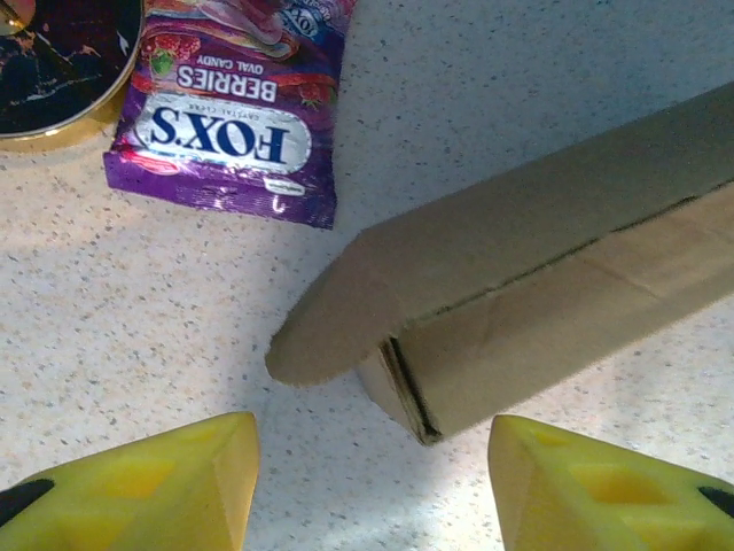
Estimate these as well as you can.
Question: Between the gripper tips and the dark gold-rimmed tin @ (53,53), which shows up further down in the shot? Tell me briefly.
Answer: In the shot, the gripper tips appear further down.

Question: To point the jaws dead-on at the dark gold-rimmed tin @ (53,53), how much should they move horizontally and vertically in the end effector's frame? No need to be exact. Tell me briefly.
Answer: Shift 18 cm left and 7 cm up.

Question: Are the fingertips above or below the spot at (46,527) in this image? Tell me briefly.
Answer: The fingertips appear above the spot at (46,527) in the image.

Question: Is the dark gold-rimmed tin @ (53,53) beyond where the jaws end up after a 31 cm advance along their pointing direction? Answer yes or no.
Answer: no

